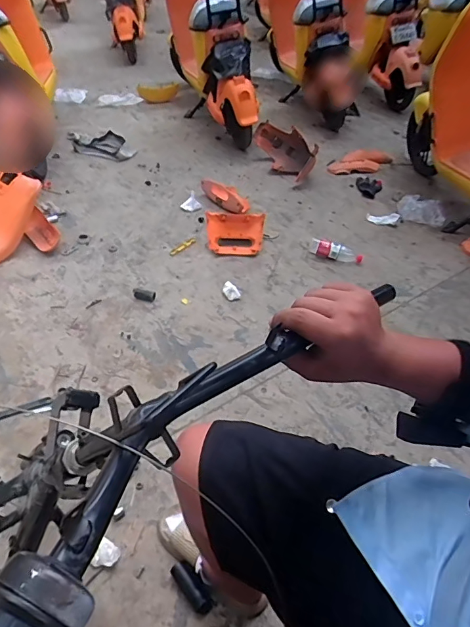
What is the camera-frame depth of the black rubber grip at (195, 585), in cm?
88.5
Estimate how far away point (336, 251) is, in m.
1.750
